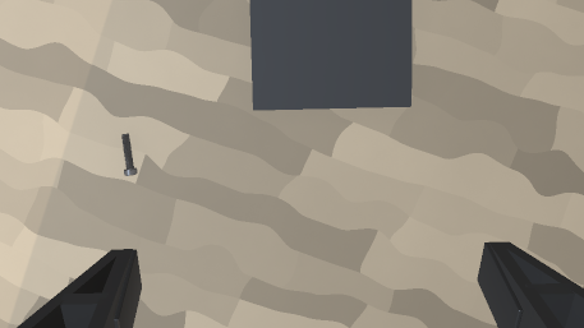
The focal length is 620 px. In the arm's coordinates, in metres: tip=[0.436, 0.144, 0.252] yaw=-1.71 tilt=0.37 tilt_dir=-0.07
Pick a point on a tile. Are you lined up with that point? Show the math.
Tile: pixel (331, 26)
Going straight down, the gripper lands at: (290, 121)
Error right in the picture ≈ 0.024 m
Error up in the picture ≈ 0.056 m
Picture right, in the arm's axes = (cos(yaw), sin(yaw)) = (cos(-1.71), sin(-1.71)) = (-0.139, -0.990)
Picture up, in the arm's axes = (-sin(yaw), cos(yaw)) = (0.990, -0.139)
Move = error right × picture right + error up × picture up = 0.024 × (-0.139, -0.990) + 0.056 × (0.990, -0.139) = (0.052, -0.032) m
Goal = tip + move = (0.436, 0.144) + (0.052, -0.032) = (0.488, 0.112) m
Length of the move = √(0.052² + (-0.032)²) = 0.061 m
Lined up (within 0.02 m)? 0.061 ≥ 0.02, so no
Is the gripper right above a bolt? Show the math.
Bolt: pixel (128, 156)
Going straight down, the gripper lands at: (290, 121)
Error right in the picture ≈ -0.096 m
Error up in the picture ≈ -0.018 m
Picture right, in the arm's axes = (cos(yaw), sin(yaw)) = (cos(-1.71), sin(-1.71)) = (-0.139, -0.990)
Picture up, in the arm's axes = (-sin(yaw), cos(yaw)) = (0.990, -0.139)
Move = error right × picture right + error up × picture up = -0.096 × (-0.139, -0.990) + (-0.018) × (0.990, -0.139) = (-0.004, 0.098) m
Goal = tip + move = (0.436, 0.144) + (-0.004, 0.098) = (0.432, 0.242) m
Length of the move = √((-0.004)² + 0.098²) = 0.098 m
Lined up (within 0.02 m)? 0.098 ≥ 0.02, so no
